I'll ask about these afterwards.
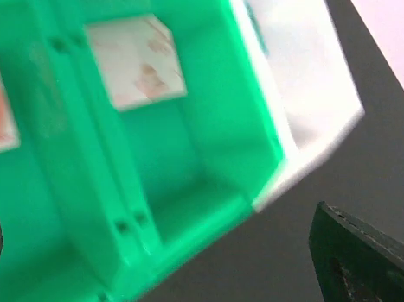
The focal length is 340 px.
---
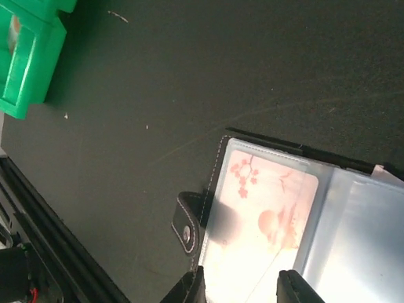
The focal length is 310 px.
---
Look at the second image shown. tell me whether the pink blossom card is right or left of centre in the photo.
Right

